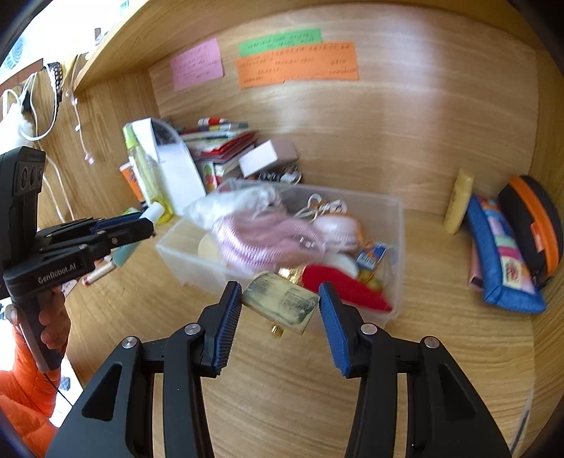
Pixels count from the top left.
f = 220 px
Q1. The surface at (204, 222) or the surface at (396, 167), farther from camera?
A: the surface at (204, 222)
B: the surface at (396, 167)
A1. B: the surface at (396, 167)

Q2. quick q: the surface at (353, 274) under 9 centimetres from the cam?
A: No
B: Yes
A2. A: No

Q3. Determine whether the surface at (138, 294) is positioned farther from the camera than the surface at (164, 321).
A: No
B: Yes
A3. B: Yes

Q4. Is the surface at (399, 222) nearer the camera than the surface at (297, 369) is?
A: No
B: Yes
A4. A: No

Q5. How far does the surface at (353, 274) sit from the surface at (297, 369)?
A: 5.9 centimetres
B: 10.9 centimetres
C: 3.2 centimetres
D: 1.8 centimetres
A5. B: 10.9 centimetres

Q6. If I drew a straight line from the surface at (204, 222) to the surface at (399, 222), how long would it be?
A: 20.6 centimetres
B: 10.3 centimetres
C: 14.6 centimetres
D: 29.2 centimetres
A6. A: 20.6 centimetres

